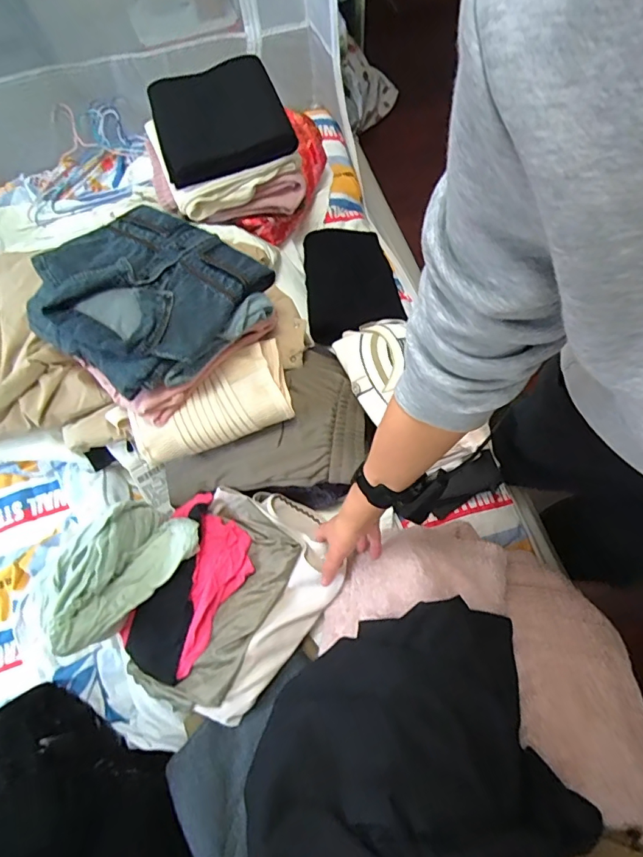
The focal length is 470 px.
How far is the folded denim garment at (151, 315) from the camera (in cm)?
69.8
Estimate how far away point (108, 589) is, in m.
0.666
